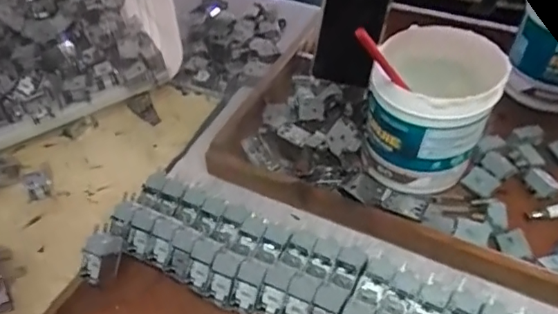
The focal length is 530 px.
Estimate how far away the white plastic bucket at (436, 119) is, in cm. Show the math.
Endpoints: (436, 25), (436, 193)
Physical span ≈ 17.5 cm
Apparent span = 193 - 25 = 168 px
Distance from the camera = focal length · physical span / apparent span = 530 · 17.5 / 168 = 55.2 cm
